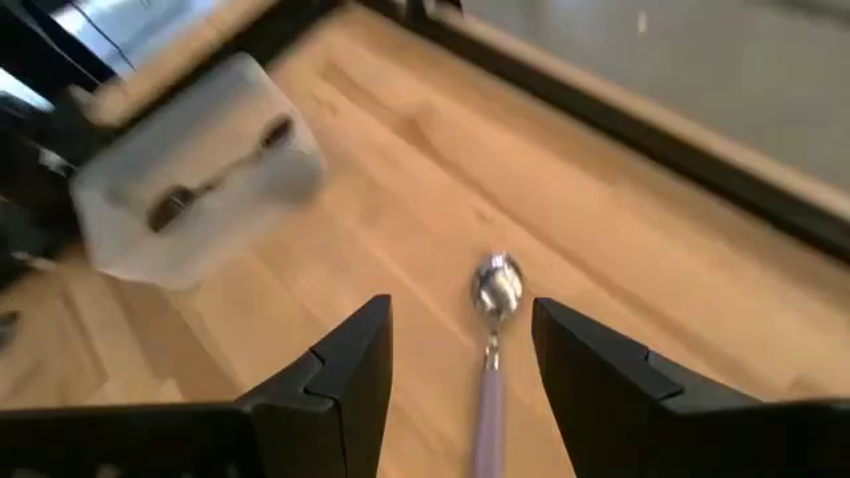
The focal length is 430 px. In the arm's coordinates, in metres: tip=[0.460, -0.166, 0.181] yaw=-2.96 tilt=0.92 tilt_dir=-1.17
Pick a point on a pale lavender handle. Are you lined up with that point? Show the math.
Pale lavender handle: at (492, 406)
Spot straight below the gripper: (533, 414)
Offset right in the picture ≈ -0.024 m
Offset up in the picture ≈ 0.005 m
Picture right, in the arm's axes = (cos(yaw), sin(yaw)) = (cos(-2.96), sin(-2.96)) = (-0.984, -0.181)
Picture up, in the arm's axes = (-sin(yaw), cos(yaw)) = (0.181, -0.984)
Move = offset right × picture right + offset up × picture up = -0.024 × (-0.984, -0.181) + 0.005 × (0.181, -0.984) = (0.025, -0.001) m
Goal = tip + move = (0.460, -0.166) + (0.025, -0.001) = (0.485, -0.167) m
Length of the move = √(0.025² + (-0.001)²) = 0.025 m
Lined up (within 0.02 m)? 0.025 ≥ 0.02, so no
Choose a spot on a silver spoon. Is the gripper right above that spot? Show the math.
Silver spoon: at (497, 279)
Spot straight below the gripper: (533, 414)
Offset right in the picture ≈ -0.015 m
Offset up in the picture ≈ 0.087 m
Picture right, in the arm's axes = (cos(yaw), sin(yaw)) = (cos(-2.96), sin(-2.96)) = (-0.984, -0.181)
Picture up, in the arm's axes = (-sin(yaw), cos(yaw)) = (0.181, -0.984)
Move = offset right × picture right + offset up × picture up = -0.015 × (-0.984, -0.181) + 0.087 × (0.181, -0.984) = (0.031, -0.083) m
Goal = tip + move = (0.460, -0.166) + (0.031, -0.083) = (0.491, -0.249) m
Length of the move = √(0.031² + (-0.083)²) = 0.089 m
Lined up (within 0.02 m)? 0.089 ≥ 0.02, so no
